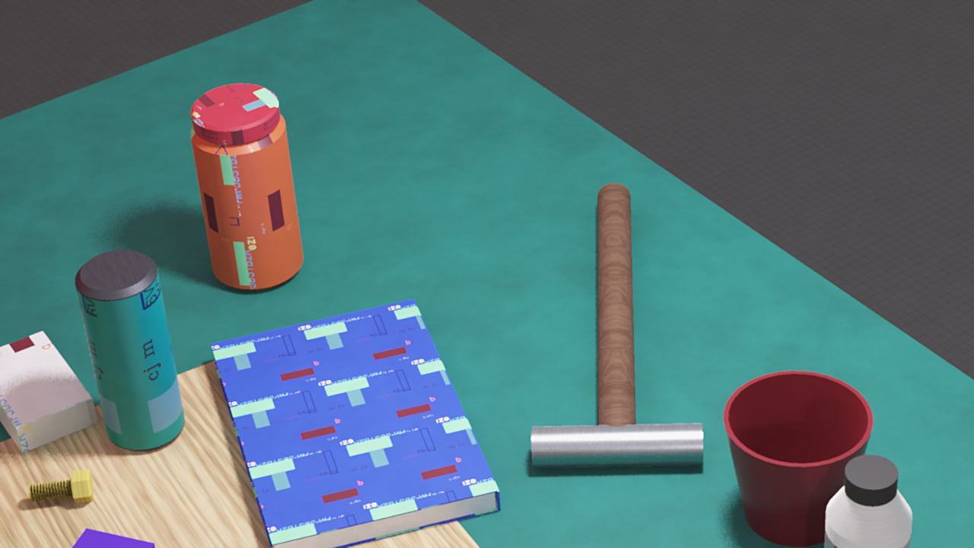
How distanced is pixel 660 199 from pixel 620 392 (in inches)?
10.39

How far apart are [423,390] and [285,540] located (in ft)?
0.533

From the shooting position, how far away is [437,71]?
1837mm

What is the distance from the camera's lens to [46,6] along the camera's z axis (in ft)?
12.317

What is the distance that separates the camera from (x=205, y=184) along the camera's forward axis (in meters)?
1.554

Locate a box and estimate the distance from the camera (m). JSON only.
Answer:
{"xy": [40, 394], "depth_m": 1.482}

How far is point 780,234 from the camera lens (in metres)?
3.085

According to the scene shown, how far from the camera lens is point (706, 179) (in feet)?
10.526

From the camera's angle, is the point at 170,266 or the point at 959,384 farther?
the point at 170,266

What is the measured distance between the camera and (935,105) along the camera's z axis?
10.931 ft

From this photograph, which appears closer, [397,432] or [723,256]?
[397,432]

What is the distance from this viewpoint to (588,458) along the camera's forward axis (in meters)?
1.409

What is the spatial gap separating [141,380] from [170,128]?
414 mm

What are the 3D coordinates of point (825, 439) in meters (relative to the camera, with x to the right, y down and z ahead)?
(0.213, 0.104, 1.377)

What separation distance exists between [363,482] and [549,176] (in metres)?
0.388

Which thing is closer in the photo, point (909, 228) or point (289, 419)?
point (289, 419)

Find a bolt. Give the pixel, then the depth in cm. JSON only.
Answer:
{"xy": [65, 488], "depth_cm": 141.8}

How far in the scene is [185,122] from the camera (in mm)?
1797

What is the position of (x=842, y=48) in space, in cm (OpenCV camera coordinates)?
(56.6, -35.9, 348.3)
